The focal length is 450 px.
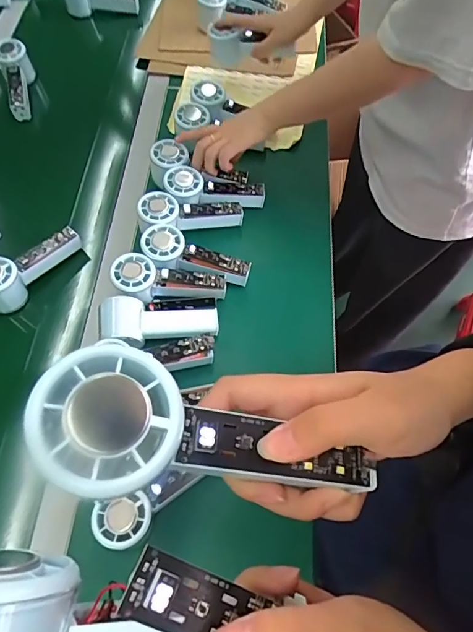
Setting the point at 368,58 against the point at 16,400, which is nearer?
the point at 368,58

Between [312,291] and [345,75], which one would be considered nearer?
[345,75]

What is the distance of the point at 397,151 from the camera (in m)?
0.62

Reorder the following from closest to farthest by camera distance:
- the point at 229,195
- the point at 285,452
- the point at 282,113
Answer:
the point at 285,452 < the point at 282,113 < the point at 229,195

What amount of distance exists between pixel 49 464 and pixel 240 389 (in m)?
0.09

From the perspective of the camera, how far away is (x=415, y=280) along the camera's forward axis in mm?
778

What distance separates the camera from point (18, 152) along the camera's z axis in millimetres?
847

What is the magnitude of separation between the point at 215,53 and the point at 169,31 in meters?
0.13

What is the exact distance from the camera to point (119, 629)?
158 mm

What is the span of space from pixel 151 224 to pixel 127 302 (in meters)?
0.12

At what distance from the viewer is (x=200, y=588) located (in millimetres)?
174

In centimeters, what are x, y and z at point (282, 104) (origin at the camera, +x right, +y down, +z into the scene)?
(6.1, -27.5, 57.7)

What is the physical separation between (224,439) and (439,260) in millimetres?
649

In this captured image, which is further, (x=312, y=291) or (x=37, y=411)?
(x=312, y=291)

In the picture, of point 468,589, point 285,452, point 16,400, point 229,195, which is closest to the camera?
point 285,452

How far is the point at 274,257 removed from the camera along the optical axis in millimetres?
639

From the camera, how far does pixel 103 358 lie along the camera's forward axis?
7.05 inches

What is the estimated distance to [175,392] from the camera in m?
0.18

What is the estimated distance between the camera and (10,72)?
2.511 feet

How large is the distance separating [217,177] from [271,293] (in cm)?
19.3

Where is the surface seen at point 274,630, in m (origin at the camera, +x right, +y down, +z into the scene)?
(0.014, 0.114, 0.164)

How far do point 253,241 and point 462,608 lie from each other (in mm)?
503

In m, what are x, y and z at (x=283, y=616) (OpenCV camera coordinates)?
(0.018, 0.112, 0.168)
